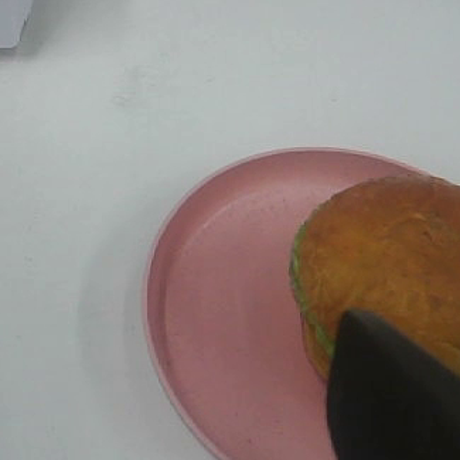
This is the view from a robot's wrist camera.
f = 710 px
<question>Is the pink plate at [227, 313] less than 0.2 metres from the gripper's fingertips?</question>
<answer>no</answer>
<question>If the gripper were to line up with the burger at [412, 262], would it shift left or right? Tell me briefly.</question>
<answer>Horizontally, the burger at [412, 262] is offset from the gripper to the right.</answer>
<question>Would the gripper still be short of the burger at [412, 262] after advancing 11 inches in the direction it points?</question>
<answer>no</answer>
